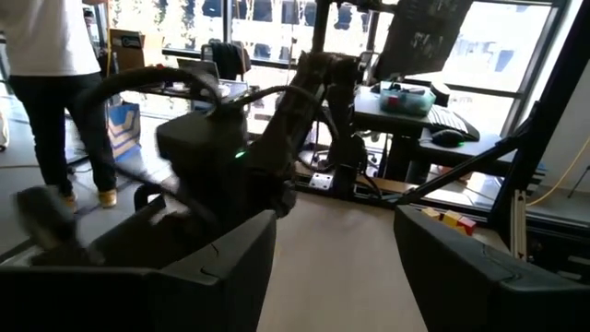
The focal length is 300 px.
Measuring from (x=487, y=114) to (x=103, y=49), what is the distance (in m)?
3.707

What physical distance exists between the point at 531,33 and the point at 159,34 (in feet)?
11.667

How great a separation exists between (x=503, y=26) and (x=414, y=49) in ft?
9.215

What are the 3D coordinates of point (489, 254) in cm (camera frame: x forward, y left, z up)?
(6.7, -4.3, -1.9)

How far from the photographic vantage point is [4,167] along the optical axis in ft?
7.541

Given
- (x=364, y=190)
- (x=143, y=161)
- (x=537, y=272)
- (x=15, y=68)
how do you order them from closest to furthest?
(x=537, y=272) < (x=364, y=190) < (x=15, y=68) < (x=143, y=161)

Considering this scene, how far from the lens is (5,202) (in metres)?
1.902

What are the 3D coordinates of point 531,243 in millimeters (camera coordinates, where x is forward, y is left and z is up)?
(658, -521, -164)

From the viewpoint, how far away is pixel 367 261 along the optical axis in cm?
53.2

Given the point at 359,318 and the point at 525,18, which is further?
the point at 525,18

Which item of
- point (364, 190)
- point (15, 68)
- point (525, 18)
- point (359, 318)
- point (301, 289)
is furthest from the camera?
point (525, 18)

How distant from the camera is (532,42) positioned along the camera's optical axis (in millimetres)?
3004

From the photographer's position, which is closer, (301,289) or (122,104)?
(301,289)

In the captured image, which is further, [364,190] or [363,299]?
[364,190]

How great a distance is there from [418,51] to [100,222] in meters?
1.989

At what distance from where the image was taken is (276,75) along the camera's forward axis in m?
3.417

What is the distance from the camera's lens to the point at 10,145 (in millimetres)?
2659

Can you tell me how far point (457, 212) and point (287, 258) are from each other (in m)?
0.451

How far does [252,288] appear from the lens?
76mm

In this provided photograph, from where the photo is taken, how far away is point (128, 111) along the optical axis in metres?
2.796

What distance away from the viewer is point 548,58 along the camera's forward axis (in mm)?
2987

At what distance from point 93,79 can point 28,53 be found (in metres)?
0.290

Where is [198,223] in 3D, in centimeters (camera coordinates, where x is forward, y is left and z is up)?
(23.0, 7.6, -4.2)
